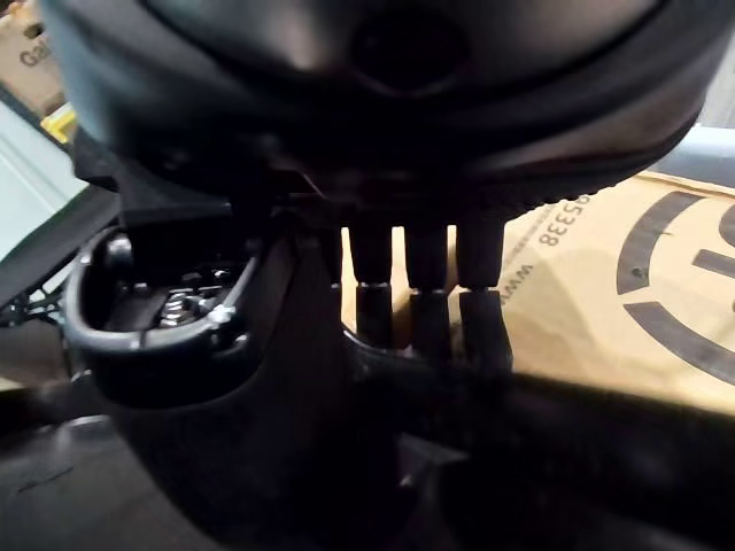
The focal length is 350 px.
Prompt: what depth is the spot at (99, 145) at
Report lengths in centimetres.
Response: 6.1 cm

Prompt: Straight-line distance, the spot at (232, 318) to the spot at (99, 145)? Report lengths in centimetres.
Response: 4.2 cm

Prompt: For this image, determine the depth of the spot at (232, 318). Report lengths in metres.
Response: 0.050 m

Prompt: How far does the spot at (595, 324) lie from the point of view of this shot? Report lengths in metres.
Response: 0.101 m

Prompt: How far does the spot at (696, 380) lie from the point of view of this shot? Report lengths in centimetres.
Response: 8.6 cm

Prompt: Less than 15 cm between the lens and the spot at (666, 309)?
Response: yes

